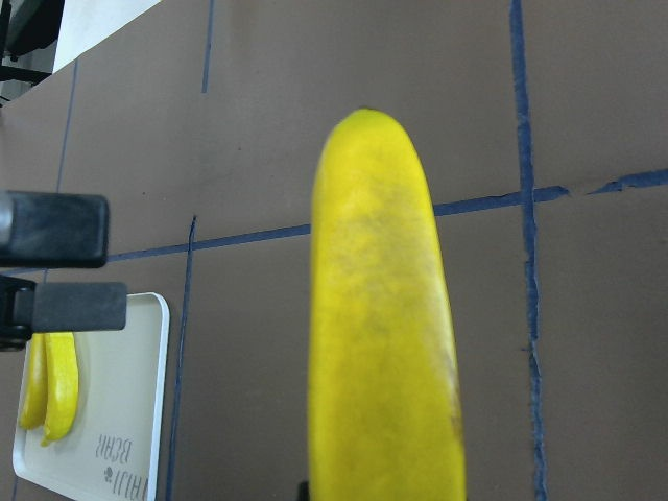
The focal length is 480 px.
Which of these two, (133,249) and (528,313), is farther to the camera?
(133,249)

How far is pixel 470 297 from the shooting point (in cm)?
37.0

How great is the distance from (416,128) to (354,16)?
0.159 metres

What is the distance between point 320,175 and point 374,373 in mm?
57

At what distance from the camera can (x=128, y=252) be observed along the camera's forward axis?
2.238 feet

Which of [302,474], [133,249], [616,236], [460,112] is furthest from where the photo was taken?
[133,249]

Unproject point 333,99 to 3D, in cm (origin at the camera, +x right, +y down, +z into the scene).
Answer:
(-0.2, -15.2, 49.2)

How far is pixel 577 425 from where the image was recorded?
12.28 inches

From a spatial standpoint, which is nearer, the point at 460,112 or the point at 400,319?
the point at 400,319

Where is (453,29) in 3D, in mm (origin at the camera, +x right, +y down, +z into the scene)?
(103, -191, 420)

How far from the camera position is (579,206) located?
1.096 feet

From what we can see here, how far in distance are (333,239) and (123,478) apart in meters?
0.614

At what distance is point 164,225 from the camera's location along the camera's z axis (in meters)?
0.641

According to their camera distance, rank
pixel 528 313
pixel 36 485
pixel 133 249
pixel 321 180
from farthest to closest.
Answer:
1. pixel 36 485
2. pixel 133 249
3. pixel 528 313
4. pixel 321 180

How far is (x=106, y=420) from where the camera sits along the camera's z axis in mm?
640

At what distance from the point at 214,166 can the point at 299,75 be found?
6.10 inches

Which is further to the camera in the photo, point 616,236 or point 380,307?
point 616,236

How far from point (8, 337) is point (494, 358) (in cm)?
29.7

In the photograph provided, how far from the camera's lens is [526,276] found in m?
0.347

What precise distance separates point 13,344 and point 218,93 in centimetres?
46.6

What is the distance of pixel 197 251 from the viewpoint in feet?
1.926

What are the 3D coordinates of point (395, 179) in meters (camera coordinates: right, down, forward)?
(0.016, -0.018, 0.125)

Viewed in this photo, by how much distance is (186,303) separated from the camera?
0.584 meters
